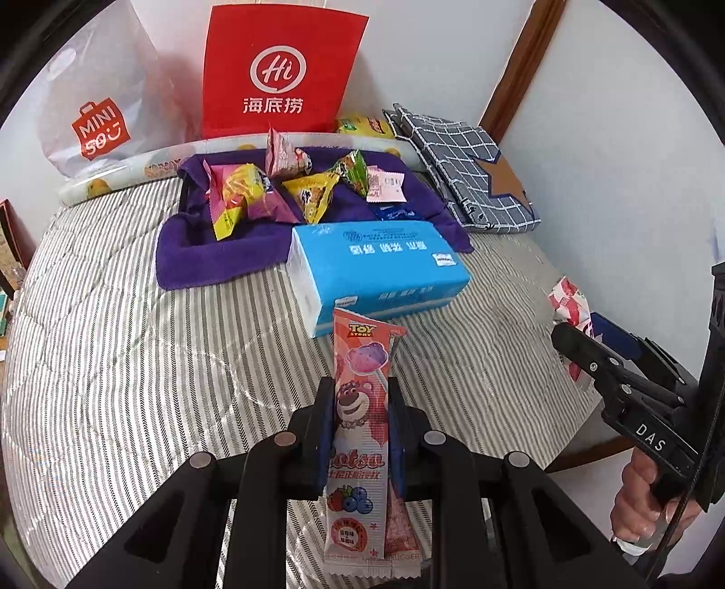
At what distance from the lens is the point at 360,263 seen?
8.68 inches

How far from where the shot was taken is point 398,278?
0.225 m

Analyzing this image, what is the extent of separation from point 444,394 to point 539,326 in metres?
0.207

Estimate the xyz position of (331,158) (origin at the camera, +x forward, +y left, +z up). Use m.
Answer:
(0.388, 0.043, 0.245)

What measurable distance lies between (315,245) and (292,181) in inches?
5.78

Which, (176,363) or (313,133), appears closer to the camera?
(176,363)

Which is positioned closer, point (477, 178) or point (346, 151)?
point (346, 151)

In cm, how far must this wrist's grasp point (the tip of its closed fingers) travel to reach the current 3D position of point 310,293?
10.4

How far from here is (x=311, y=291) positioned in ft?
0.688

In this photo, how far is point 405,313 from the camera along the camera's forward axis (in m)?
0.271

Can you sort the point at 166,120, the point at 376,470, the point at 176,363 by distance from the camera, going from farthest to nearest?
1. the point at 166,120
2. the point at 176,363
3. the point at 376,470

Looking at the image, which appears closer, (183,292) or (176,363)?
(176,363)

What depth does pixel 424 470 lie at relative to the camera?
0.070 m

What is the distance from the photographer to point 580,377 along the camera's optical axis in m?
0.131

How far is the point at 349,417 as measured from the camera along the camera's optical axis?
103mm

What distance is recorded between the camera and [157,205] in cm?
28.1

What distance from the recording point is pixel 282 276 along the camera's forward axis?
27.0cm

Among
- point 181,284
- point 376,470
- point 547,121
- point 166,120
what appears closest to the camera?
point 376,470

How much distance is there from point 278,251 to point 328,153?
23.2cm

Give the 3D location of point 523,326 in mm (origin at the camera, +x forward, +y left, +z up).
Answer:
(325, -221, -16)

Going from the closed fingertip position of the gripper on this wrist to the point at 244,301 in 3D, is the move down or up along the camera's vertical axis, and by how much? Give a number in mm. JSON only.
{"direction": "up", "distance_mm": 47}

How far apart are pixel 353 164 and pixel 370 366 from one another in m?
0.305

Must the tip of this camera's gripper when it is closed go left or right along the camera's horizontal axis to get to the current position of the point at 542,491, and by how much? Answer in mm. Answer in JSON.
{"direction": "right", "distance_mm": 48}

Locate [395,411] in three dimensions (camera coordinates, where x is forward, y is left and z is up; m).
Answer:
(0.094, -0.013, -0.034)

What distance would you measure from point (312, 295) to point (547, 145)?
0.695m

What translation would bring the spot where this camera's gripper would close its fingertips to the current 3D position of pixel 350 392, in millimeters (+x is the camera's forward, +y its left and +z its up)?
(-22, 3, 3)

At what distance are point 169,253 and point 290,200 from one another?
164mm
